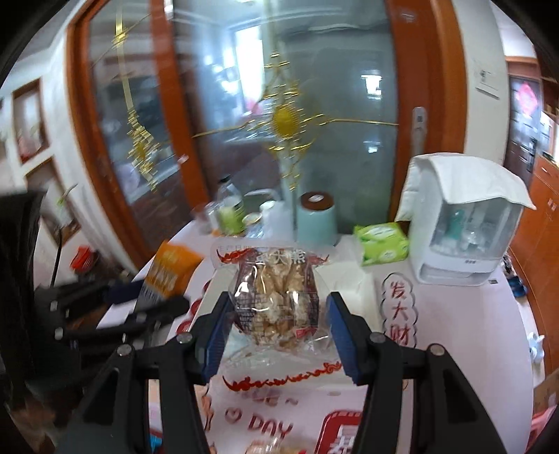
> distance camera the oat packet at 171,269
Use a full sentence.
Measured from the camera, the oat packet at 171,269 is 154 millimetres away.
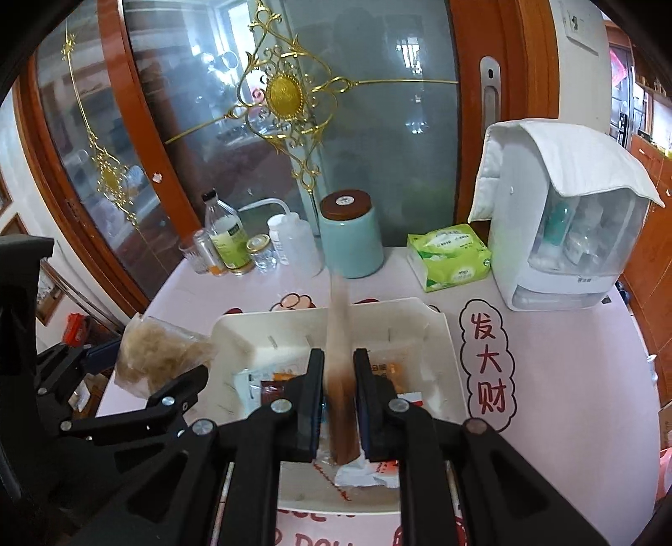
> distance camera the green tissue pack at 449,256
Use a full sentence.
Measured from the camera, the green tissue pack at 449,256 is 388 millimetres away.
